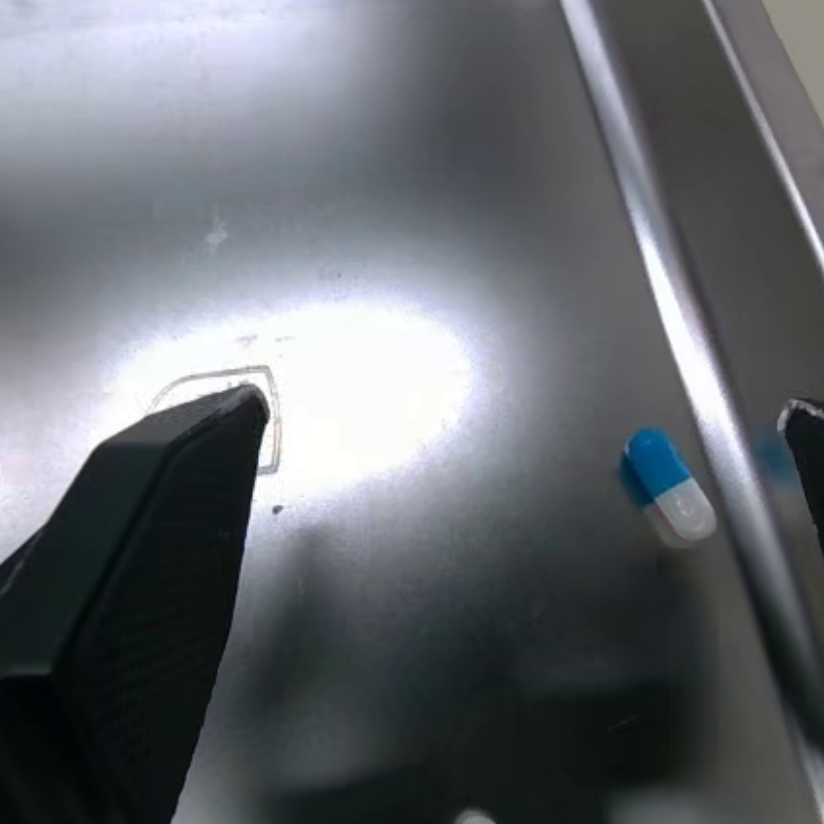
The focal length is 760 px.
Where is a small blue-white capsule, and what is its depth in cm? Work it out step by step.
Position in the image: (679, 502)
Edge pixels: (640, 431), (695, 540)
Apparent size = √((695 - 640)² + (540 - 431)²) = 122 px
Actual size ≈ 2.0 cm
Depth = focal length · actual size / apparent size = 760 · 2.0 / 122 = 12.5 cm
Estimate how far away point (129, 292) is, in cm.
13.4
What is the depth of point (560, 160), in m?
0.154
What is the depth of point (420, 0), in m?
0.173
